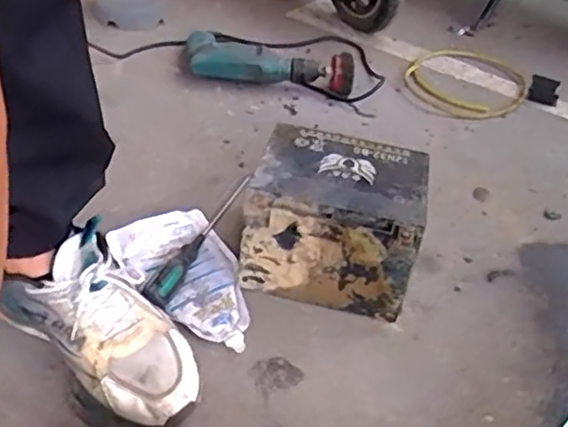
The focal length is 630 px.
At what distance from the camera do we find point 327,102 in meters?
0.982

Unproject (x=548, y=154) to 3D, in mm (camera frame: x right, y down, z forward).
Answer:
(372, -83, 870)

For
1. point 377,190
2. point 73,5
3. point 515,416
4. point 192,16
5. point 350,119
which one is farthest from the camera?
point 192,16

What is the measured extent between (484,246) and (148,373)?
1.363 ft

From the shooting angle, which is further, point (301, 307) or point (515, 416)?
point (301, 307)

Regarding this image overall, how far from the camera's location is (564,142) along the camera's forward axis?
900 millimetres

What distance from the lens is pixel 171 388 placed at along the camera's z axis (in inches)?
20.16

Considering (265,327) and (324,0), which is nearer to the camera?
(265,327)

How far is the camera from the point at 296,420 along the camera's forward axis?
1.794 feet

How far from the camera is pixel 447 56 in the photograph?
1096 millimetres

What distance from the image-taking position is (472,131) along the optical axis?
3.021ft

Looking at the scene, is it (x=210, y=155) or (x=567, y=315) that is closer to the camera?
(x=567, y=315)

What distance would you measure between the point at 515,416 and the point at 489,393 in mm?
31

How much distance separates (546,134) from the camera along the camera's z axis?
921 millimetres

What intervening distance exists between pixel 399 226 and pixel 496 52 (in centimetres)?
71.4

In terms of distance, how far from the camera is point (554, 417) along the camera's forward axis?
21.44 inches

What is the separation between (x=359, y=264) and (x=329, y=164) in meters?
0.110

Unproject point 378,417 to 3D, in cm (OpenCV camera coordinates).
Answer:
(8.3, 18.0, 55.3)

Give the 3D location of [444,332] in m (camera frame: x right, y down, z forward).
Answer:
(0.163, 0.120, 0.631)

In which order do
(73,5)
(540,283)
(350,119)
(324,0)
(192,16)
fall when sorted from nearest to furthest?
1. (73,5)
2. (540,283)
3. (350,119)
4. (324,0)
5. (192,16)

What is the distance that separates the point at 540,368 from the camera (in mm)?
588

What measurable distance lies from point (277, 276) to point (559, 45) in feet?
2.477

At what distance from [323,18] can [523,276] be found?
75.9 cm
